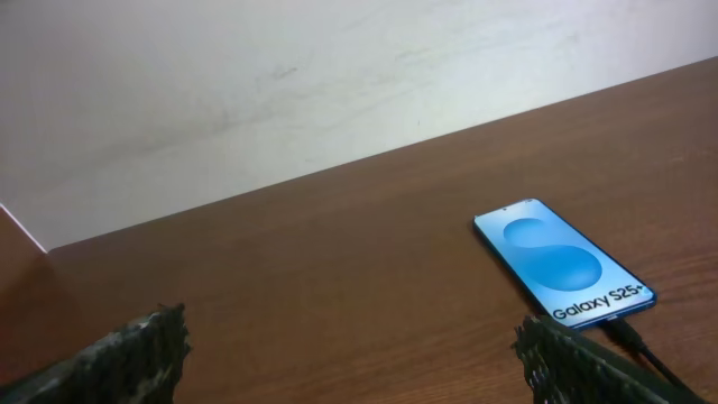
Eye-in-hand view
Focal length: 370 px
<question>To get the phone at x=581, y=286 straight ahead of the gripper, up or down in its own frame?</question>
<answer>Down</answer>
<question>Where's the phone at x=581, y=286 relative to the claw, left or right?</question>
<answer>Right</answer>
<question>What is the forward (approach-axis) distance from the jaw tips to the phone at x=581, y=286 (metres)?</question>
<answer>0.15 m</answer>
